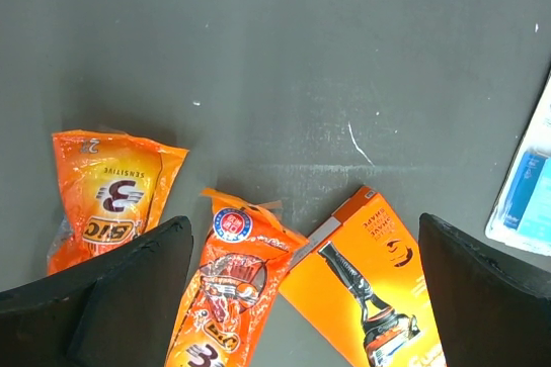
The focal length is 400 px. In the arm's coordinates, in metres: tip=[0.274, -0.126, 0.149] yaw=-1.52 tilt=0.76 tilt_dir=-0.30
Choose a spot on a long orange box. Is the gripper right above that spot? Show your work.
Long orange box: at (355, 282)
Spot straight below the gripper: (245, 172)
Offset right in the picture ≈ 0.075 m
Offset up in the picture ≈ -0.084 m
Picture right, in the arm's axes = (cos(yaw), sin(yaw)) = (cos(-1.52), sin(-1.52)) = (0.051, -0.999)
Picture up, in the arm's axes = (-sin(yaw), cos(yaw)) = (0.999, 0.051)
Move = offset right × picture right + offset up × picture up = 0.075 × (0.051, -0.999) + (-0.084) × (0.999, 0.051) = (-0.080, -0.079) m
Goal = tip + move = (0.274, -0.126) + (-0.080, -0.079) = (0.194, -0.205) m
Length of the move = √((-0.080)² + (-0.079)²) = 0.112 m
Lined up (within 0.02 m)? 0.112 ≥ 0.02, so no
